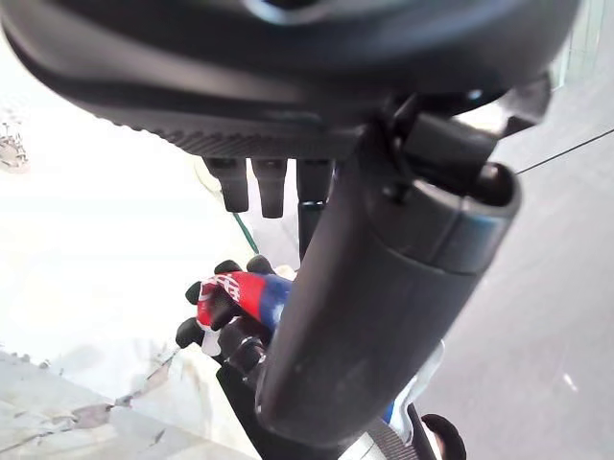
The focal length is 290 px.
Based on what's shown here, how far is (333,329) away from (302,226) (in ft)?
0.23

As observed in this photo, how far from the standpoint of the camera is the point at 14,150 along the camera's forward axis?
14.95 inches

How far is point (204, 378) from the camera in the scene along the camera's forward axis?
34.8cm

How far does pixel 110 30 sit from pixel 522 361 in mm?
976

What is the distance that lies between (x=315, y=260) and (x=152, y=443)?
0.27 m

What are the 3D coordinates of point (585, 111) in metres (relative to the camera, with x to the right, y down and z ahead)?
(0.608, -0.281, 0.626)

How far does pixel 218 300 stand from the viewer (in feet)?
0.60

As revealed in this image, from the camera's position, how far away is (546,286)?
28.90 inches

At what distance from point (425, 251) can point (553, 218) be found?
0.87 m

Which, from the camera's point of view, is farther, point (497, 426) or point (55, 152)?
point (497, 426)

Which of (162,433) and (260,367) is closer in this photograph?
(260,367)

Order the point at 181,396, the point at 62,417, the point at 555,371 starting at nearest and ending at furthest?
the point at 62,417
the point at 181,396
the point at 555,371

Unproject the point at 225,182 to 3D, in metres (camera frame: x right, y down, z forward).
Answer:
(-0.037, -0.026, 0.130)

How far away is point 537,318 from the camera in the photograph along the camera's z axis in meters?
0.74

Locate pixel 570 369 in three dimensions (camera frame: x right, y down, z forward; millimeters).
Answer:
(653, 323, 715)

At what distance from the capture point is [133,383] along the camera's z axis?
25.5cm

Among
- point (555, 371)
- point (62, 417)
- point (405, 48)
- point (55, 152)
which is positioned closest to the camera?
point (405, 48)

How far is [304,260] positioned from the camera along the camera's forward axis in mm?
81

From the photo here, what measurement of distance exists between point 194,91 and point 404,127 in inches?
1.48

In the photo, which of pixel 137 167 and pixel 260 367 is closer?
pixel 260 367

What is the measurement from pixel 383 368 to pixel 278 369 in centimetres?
3.4

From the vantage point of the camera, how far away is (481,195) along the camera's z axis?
57 millimetres

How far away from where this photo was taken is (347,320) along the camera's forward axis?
0.226ft
